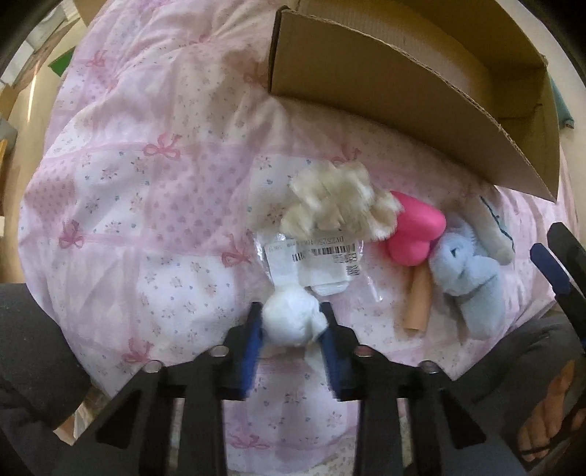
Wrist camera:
| point (392, 293) z distance from camera | 14 centimeters |
| camera range to point (301, 314) | 10 centimeters |
| point (466, 225) observed depth | 13 centimeters |
| point (442, 304) z distance from camera | 14 centimeters |
| point (240, 409) distance from viewpoint | 10 centimeters |
| point (274, 253) range from camera | 12 centimeters |
| measured depth of point (368, 165) | 14 centimeters |
| point (442, 304) → point (240, 409) length | 16 centimeters |
